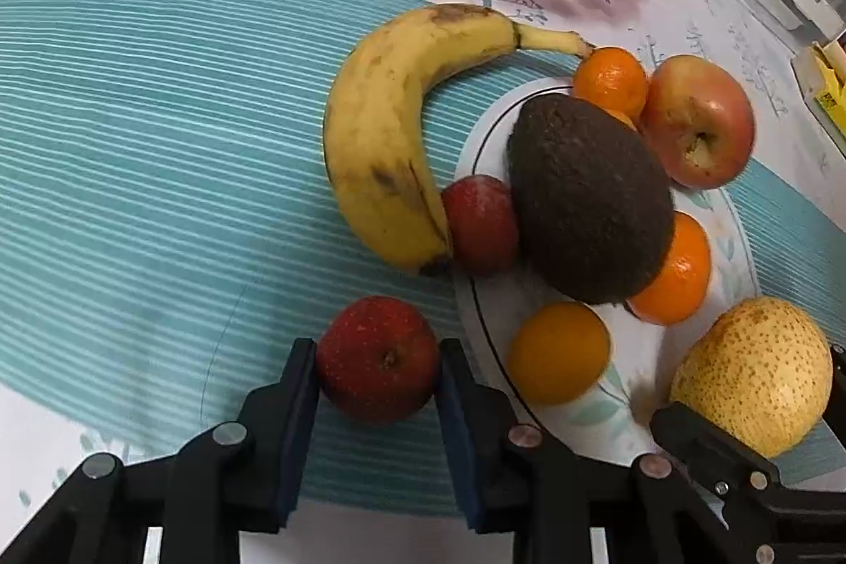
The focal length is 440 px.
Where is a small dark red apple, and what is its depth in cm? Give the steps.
Position in the image: (477, 204)
Edges: (472, 175), (492, 275)
Size in pixels = √((492 - 472)² + (275 - 175)²) = 102 px
Actual size ≈ 3.1 cm
Depth = focal length × actual size / size in pixels = 440 × 3.1 / 102 = 13.4 cm
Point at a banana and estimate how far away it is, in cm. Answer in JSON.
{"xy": [378, 168], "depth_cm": 12.7}
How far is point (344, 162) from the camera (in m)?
0.131
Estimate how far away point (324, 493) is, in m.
0.120
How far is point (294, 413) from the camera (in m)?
0.085
